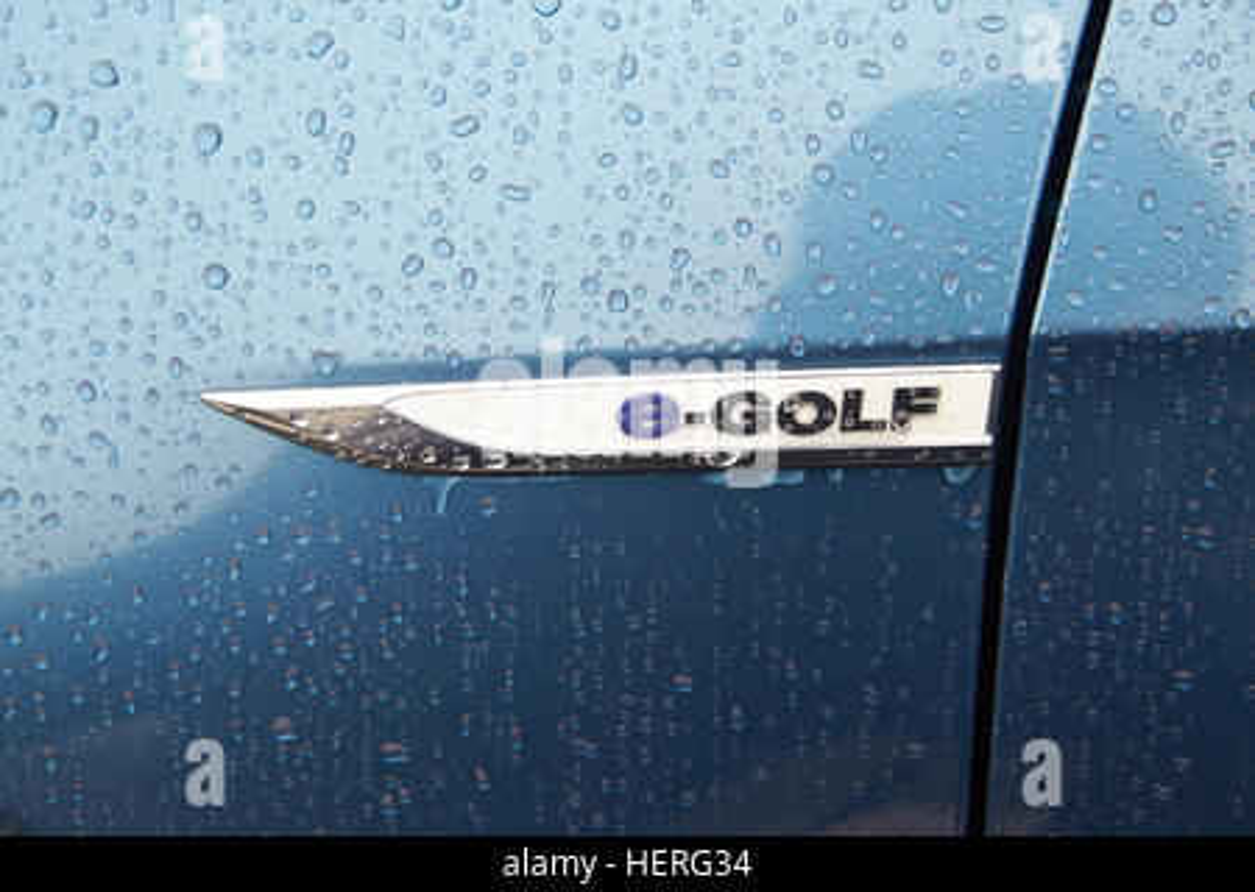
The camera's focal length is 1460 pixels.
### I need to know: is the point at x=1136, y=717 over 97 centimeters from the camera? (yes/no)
no

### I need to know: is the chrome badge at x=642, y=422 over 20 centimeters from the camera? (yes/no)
yes

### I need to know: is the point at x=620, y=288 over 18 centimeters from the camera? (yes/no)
yes

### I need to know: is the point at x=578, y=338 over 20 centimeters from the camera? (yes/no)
yes

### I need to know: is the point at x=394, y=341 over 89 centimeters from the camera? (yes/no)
no

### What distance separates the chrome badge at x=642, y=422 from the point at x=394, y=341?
The real-world distance between the chrome badge at x=642, y=422 and the point at x=394, y=341 is approximately 69 millimeters.

